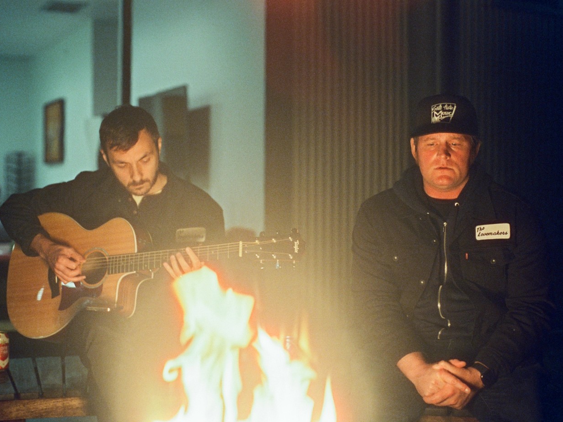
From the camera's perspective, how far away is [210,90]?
4236mm

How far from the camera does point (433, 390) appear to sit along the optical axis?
2.24 metres

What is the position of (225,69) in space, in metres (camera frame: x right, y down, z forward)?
(-0.35, -0.89, 4.04)

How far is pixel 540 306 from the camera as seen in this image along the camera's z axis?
236 centimetres

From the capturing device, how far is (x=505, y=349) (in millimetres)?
2287

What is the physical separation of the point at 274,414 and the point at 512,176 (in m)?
2.54

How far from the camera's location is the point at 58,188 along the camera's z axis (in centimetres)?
310

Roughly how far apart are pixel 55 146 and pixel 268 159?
7299 mm

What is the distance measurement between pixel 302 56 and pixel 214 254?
4.76ft

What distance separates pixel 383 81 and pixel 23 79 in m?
9.30

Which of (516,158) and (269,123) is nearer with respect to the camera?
(269,123)

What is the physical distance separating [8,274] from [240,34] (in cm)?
190

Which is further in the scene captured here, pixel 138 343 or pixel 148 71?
pixel 148 71

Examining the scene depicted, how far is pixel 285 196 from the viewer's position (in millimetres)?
3652

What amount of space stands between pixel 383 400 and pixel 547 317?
2.22 ft

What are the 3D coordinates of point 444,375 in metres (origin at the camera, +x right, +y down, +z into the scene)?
(0.56, 0.57, 2.22)

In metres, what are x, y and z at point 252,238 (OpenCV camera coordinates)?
(-0.13, 0.12, 2.81)

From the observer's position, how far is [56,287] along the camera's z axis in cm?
289

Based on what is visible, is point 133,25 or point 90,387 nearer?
point 90,387

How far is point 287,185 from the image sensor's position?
3658 millimetres

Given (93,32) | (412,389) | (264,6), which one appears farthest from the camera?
(93,32)

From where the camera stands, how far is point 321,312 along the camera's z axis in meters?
3.81

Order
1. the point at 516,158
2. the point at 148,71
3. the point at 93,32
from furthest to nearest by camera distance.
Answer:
the point at 93,32 → the point at 148,71 → the point at 516,158
